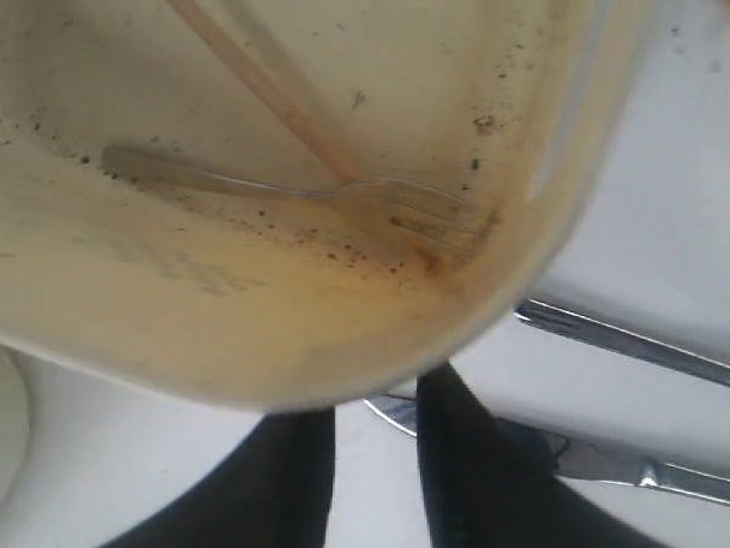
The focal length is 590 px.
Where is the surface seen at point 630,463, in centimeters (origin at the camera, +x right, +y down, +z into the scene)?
(9.4, 6.7, 21.6)

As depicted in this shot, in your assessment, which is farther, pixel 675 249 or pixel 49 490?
pixel 49 490

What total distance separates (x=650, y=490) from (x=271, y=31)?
0.222 m

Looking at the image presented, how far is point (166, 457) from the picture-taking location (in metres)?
0.252

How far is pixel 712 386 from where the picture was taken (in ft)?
0.691

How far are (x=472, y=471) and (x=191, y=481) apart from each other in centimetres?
3.9

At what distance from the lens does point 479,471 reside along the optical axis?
0.282 ft

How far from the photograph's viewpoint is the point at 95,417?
0.259 meters

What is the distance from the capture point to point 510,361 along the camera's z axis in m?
0.225

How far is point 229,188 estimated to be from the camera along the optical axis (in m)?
0.239

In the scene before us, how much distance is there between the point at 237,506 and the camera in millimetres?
73

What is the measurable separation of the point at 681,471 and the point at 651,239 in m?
0.082

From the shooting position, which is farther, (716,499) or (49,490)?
(49,490)

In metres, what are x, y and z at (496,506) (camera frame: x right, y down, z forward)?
(0.017, 0.030, 0.078)

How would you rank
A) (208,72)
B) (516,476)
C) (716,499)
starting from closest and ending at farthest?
(516,476) → (716,499) → (208,72)

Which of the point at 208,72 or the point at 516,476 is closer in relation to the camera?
the point at 516,476

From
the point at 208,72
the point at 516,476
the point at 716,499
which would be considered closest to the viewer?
the point at 516,476

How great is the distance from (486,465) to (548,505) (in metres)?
0.015

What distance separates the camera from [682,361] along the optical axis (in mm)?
212

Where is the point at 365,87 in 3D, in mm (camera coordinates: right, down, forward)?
(0, -75, 232)

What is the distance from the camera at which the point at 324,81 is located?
23.4cm

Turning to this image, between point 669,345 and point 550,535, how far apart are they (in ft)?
0.570

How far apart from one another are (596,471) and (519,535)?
169 mm
